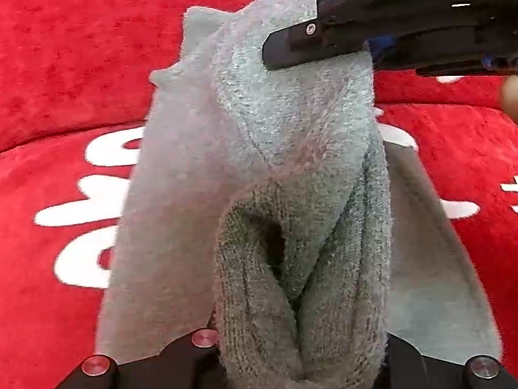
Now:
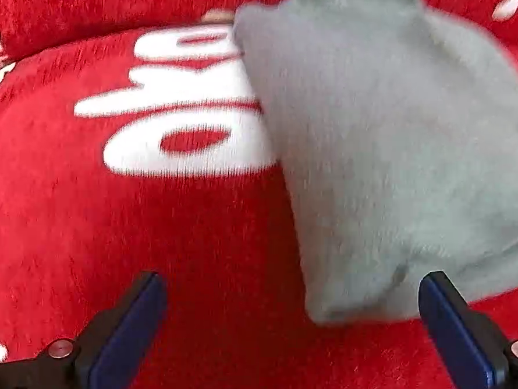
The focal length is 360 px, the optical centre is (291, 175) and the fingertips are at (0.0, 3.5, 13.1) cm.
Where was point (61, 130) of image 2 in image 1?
[29, 238]
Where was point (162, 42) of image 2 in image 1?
[109, 147]
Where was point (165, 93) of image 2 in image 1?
[106, 205]
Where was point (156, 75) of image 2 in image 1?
[101, 187]
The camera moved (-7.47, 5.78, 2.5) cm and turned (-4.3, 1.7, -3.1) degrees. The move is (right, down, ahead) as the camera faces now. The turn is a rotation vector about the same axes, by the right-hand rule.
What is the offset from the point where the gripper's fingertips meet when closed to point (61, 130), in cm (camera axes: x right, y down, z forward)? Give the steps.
Same point in image 1: (29, 238)
Lens distortion: too large to triangulate
Depth by eye ≈ 21.8 cm
Right of the camera ≈ -16.4 cm
Down from the camera ≈ -3.2 cm
From the fingertips = (right, down, depth) − fingertips = (-16.4, -3.2, 21.8) − (0.0, 3.5, 13.1) = (-16.4, -6.7, 8.7) cm
Between the fingers? no
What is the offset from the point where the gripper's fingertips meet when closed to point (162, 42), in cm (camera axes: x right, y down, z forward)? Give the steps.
Same point in image 1: (109, 147)
Lens distortion: too large to triangulate
Depth by eye ≈ 30.0 cm
Right of the camera ≈ -11.9 cm
Down from the camera ≈ -12.3 cm
From the fingertips = (right, down, depth) − fingertips = (-11.9, -12.3, 30.0) − (0.0, 3.5, 13.1) = (-11.9, -15.8, 16.9) cm
Between the fingers? no
